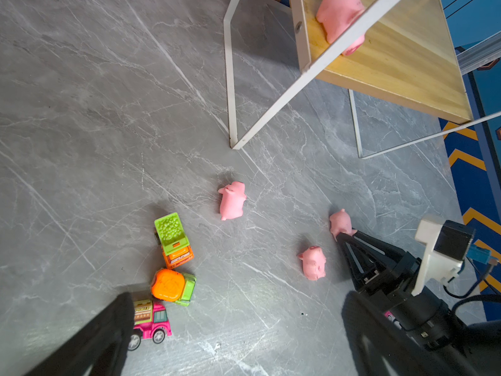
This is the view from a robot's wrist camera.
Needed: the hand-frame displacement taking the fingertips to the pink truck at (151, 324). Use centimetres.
Left 8.2cm; down 11.5cm; forward 6.4cm.
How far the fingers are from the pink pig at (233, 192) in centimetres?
17.1cm.
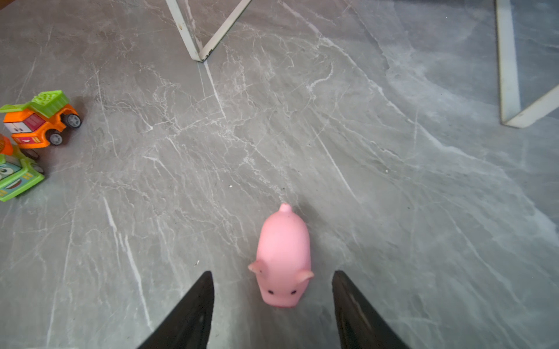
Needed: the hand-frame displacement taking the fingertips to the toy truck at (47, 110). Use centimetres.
Left 19.4cm; up 5.2cm; forward 11.5cm.
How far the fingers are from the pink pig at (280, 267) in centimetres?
0.9cm.
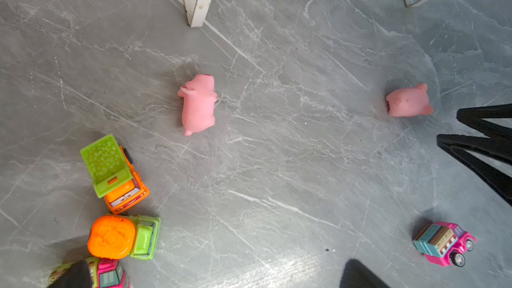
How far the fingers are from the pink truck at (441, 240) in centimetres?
29.3cm.
